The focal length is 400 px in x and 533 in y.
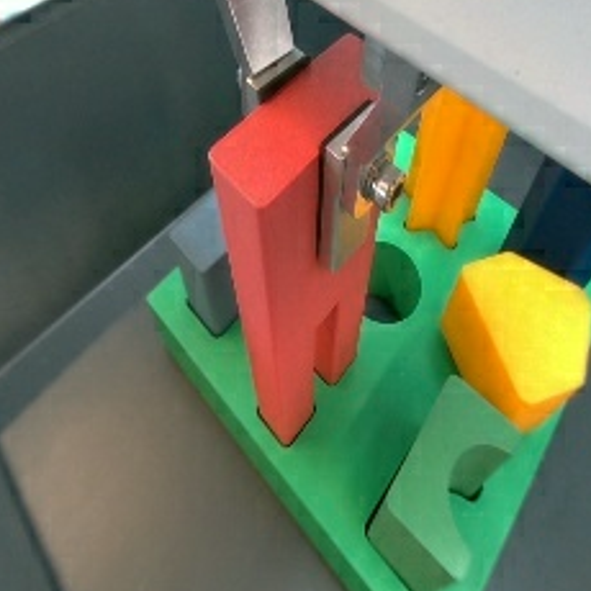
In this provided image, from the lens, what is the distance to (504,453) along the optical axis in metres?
0.18

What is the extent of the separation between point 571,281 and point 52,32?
1.126 ft

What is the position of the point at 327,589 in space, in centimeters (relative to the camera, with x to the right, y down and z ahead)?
(1.9, 13.1, 23.7)

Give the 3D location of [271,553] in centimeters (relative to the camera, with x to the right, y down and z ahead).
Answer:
(-1.5, 11.9, 24.5)

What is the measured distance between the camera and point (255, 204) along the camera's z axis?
4.27 inches

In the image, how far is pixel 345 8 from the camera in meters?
0.08

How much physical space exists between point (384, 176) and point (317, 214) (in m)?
0.03

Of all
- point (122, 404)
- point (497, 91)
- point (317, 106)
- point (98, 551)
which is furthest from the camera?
point (122, 404)

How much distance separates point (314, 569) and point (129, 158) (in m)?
0.26

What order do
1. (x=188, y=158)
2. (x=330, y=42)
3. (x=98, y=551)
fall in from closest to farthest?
(x=98, y=551), (x=188, y=158), (x=330, y=42)

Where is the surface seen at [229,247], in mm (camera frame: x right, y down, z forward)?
(-23, -12, 138)

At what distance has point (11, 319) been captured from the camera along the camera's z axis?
0.29 metres

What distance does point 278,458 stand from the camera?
0.728ft

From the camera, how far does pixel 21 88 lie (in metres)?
0.25

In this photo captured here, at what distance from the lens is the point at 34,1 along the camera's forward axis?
25.5 cm

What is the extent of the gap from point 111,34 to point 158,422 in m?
0.21

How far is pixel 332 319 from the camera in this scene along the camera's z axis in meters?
0.20

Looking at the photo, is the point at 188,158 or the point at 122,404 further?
the point at 188,158

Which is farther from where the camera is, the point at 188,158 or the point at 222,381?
the point at 188,158

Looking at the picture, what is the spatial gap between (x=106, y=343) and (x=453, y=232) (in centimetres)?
26.4

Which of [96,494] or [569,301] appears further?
[96,494]

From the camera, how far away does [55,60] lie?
0.26m

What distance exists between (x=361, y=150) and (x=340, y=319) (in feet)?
0.31
